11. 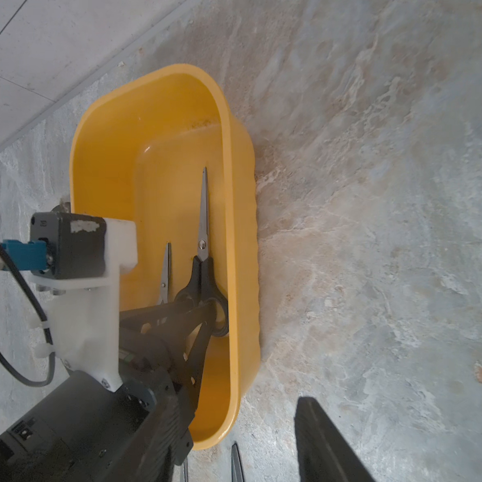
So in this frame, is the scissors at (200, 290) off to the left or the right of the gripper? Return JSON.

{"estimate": "left"}

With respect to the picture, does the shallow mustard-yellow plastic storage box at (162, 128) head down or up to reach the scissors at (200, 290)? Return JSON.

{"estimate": "down"}

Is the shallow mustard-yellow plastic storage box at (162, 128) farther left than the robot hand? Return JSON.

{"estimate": true}

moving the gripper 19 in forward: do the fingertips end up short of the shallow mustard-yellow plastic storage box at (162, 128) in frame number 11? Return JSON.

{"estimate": false}

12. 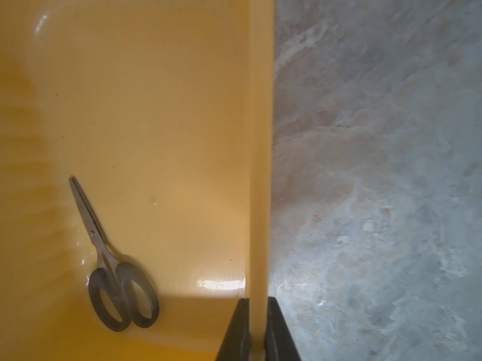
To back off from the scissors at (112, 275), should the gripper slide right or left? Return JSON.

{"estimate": "right"}

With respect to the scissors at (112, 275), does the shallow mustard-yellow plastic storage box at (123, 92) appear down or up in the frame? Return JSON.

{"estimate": "up"}

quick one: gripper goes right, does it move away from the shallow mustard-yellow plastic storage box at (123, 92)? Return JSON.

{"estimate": true}

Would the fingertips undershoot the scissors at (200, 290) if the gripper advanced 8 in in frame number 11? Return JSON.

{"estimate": false}

